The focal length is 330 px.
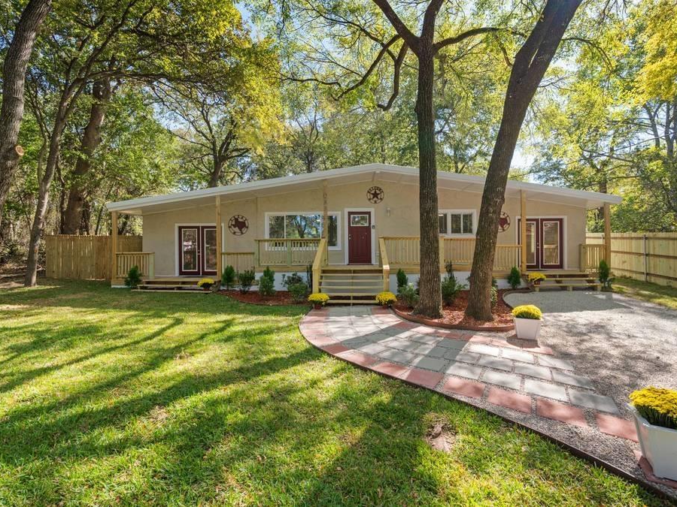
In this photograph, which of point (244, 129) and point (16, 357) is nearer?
point (16, 357)

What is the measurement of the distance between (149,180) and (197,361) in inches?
615

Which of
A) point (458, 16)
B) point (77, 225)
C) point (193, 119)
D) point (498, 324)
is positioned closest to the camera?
point (498, 324)

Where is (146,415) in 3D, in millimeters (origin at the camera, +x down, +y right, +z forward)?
(1404, -1646, 2894)

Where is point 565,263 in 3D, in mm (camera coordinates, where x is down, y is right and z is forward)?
(348, 7994, 11026)

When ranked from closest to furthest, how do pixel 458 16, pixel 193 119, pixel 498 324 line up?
pixel 498 324
pixel 458 16
pixel 193 119

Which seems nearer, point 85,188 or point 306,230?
point 306,230

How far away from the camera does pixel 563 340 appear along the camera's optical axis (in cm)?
503

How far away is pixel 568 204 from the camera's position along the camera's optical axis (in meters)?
10.9

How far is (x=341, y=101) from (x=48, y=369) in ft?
30.8

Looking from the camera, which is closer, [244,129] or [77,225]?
[244,129]

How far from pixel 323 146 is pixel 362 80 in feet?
40.4

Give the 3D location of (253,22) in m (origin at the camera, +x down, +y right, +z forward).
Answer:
(-6.63, -2.41, 9.46)

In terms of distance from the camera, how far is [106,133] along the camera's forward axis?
15102 millimetres

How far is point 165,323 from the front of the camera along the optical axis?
6.28 m

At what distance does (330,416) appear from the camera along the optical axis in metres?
2.83

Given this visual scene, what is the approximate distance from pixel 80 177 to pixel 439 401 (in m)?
16.5

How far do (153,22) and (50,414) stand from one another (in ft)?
35.0

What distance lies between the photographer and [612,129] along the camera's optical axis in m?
15.5

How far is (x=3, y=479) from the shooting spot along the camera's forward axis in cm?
214

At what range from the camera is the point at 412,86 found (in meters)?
15.4

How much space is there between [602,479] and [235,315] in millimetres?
6337

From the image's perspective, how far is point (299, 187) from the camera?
11.0 meters
